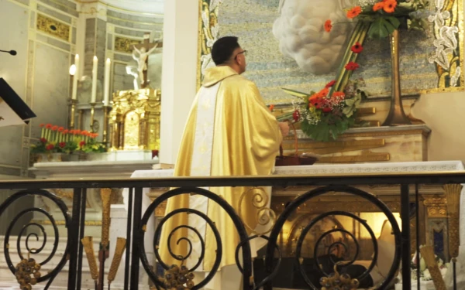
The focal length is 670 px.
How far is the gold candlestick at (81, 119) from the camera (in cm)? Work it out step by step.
Endpoints: (81, 109), (80, 129)
Physical span ≈ 32.0 cm
Apparent span = √((81 − 80)² + (129 − 109)²) = 20 px
Depth = focal length × physical span ÷ apparent span = 670 × 32.0 ÷ 20 = 1072.0 cm
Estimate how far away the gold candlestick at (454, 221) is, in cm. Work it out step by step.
Endpoints: (452, 183), (452, 258)
Physical span ≈ 31.9 cm
Apparent span = 258 − 183 = 75 px
Depth = focal length × physical span ÷ apparent span = 670 × 31.9 ÷ 75 = 285.0 cm
